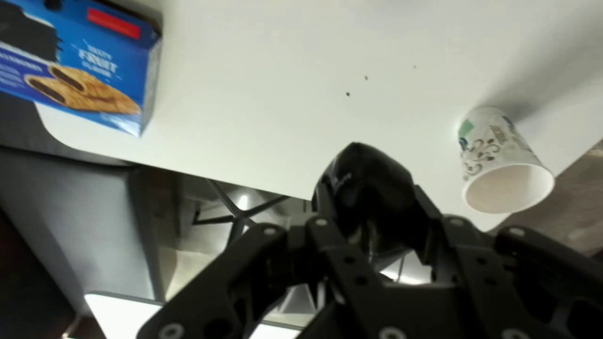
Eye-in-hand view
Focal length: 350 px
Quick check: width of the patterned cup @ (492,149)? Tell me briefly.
In reality, the patterned cup @ (492,149) is 0.122 m wide.
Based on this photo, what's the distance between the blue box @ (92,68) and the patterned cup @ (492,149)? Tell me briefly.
The patterned cup @ (492,149) lies at a distance from the blue box @ (92,68) of about 0.443 m.
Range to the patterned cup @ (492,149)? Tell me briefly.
Seen from the camera, the patterned cup @ (492,149) lies at a depth of 0.377 m.
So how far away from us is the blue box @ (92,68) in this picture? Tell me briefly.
From where the picture was taken, the blue box @ (92,68) is about 0.374 m away.
